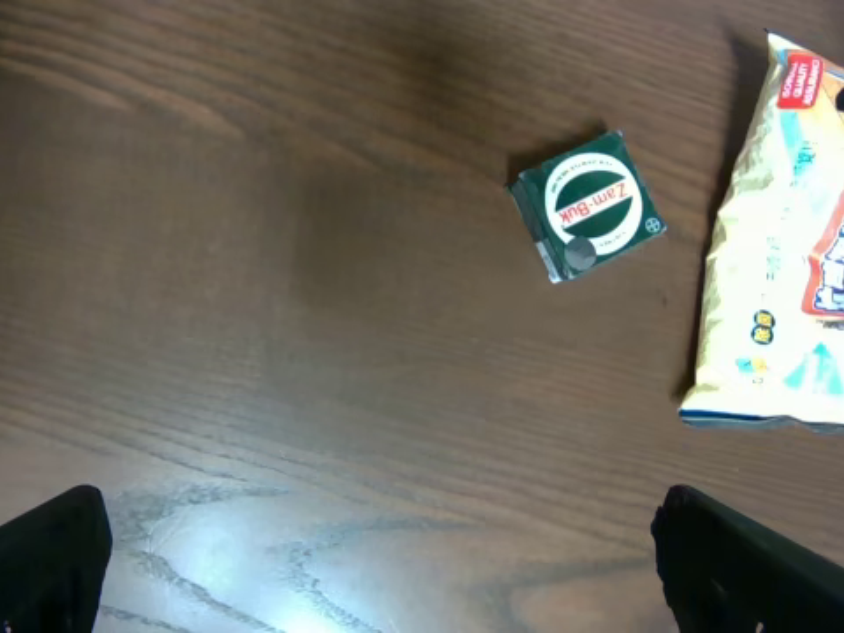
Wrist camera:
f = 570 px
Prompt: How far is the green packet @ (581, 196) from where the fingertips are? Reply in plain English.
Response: roughly 10.1 inches

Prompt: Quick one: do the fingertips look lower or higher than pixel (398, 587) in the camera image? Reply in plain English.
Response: The fingertips are higher in the camera image.

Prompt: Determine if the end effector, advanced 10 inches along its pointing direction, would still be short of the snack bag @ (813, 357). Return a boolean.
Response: false

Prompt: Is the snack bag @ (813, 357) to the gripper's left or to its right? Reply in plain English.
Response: Right for the snack bag @ (813, 357).

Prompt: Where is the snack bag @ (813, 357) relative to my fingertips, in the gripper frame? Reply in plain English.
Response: It's 9.5 inches to the right, 3.3 inches down and 7.9 inches forward.

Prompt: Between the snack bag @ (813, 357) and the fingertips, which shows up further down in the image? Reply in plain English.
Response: The fingertips are further down in the image.

